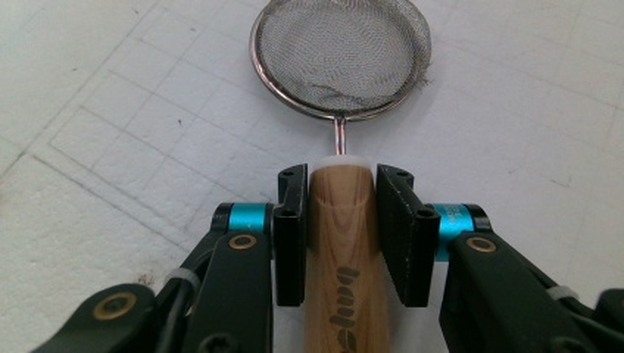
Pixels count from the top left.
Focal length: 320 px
**Question:** i need the depth for the strainer at [339, 56]
Answer in inches. Format: JSON
**Answer:** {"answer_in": 4.7}

**Question:** Is pixel [264, 253] nearer to the point the photo was taken from than pixel [601, 30]? Format: JSON
**Answer:** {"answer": true}

**Question:** Pixel [318, 231] — depth in inches? Format: JSON
**Answer:** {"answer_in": 3.2}

**Question:** What is the distance between pixel [161, 30] and the strainer at [339, 56], measured point to point in inches? Format: JSON
**Answer:** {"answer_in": 3.4}

